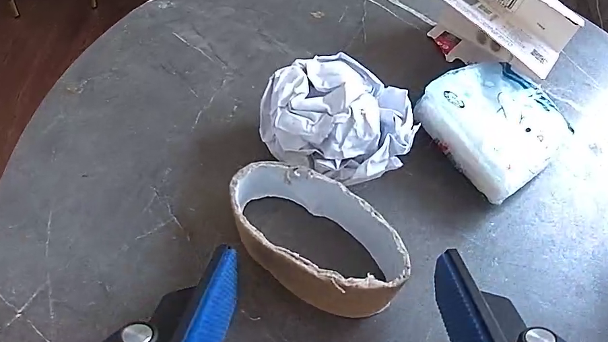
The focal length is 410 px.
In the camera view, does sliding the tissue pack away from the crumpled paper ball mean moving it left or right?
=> right
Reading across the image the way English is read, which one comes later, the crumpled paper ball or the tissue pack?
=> the tissue pack
